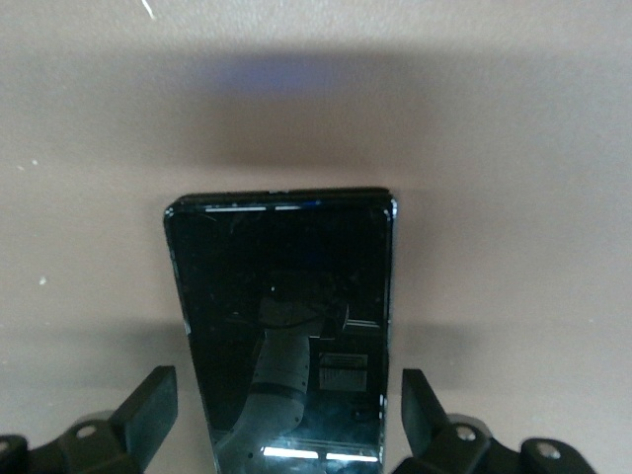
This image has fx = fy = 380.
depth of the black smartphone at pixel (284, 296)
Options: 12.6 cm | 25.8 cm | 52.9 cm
12.6 cm
